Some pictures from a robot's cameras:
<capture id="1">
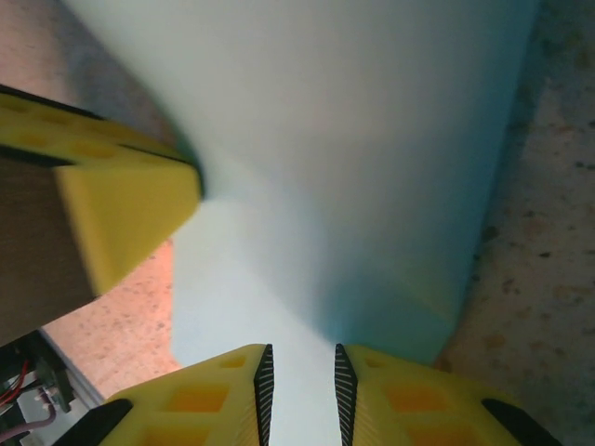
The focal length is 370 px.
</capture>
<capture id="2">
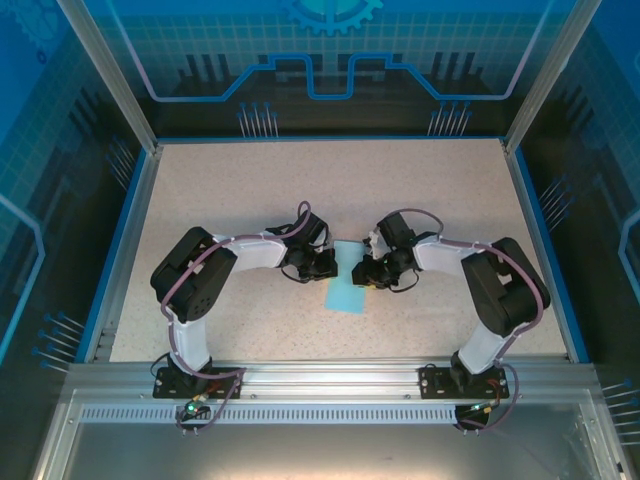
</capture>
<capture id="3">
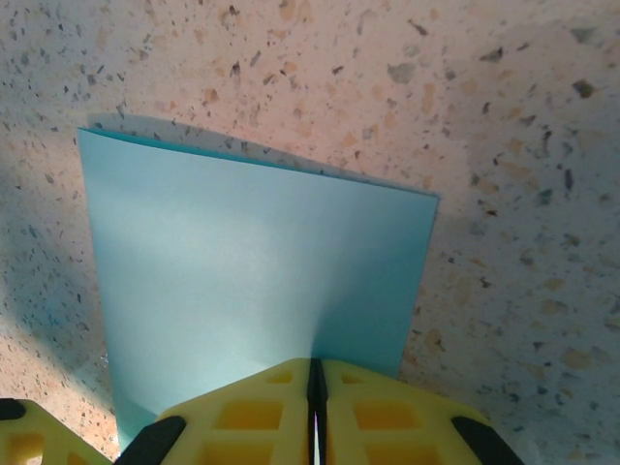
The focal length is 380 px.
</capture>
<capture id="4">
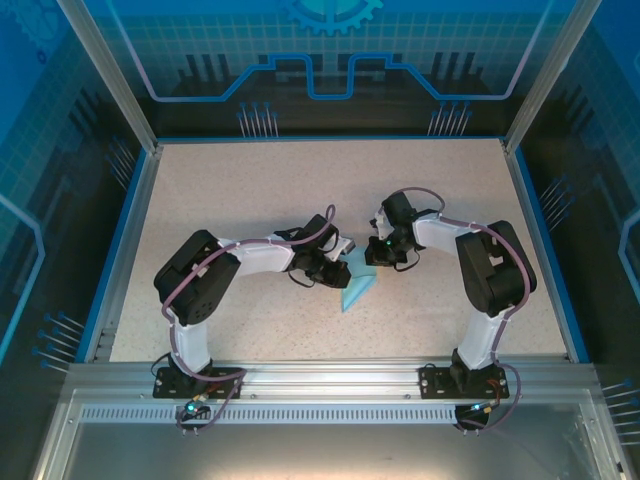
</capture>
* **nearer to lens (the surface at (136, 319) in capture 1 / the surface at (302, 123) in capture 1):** the surface at (302, 123) in capture 1
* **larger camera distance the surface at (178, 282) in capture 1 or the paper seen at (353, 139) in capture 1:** the surface at (178, 282) in capture 1
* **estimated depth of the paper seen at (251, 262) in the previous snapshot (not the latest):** 9.3 cm
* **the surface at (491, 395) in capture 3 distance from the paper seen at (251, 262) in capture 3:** 6.0 cm
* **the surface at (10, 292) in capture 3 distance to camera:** 15.7 cm
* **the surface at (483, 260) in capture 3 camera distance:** 6.9 cm
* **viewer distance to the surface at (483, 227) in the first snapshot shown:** 6.6 cm
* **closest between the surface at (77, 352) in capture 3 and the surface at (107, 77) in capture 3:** the surface at (107, 77) in capture 3
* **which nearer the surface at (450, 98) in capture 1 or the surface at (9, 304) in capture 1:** the surface at (450, 98) in capture 1
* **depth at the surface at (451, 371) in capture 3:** 7.8 cm
